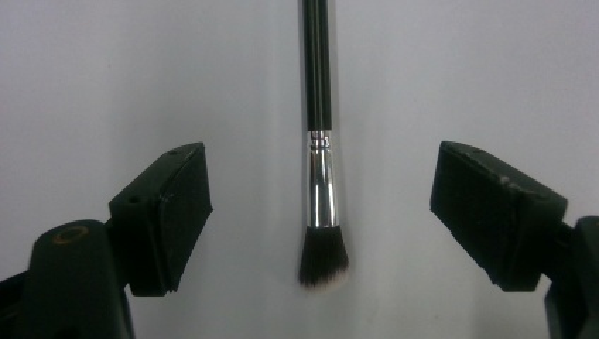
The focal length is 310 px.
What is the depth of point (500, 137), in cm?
15.6
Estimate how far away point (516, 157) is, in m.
0.157
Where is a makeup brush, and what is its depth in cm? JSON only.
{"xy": [322, 266], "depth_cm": 15.4}
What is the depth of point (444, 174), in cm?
9.4
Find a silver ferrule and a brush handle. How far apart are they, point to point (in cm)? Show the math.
Silver ferrule: at (322, 215), depth: about 15.5 cm
Brush handle: at (311, 37), depth: about 14.4 cm
Gap in the image plane: about 8.5 cm
Depth gap = 15.5 - 14.4 = 1.1 cm
Straight-line distance = sqrt(gap in the image plane^2 + depth gap^2) = sqrt(8.5^2 + 1.1^2) = 8.6 cm
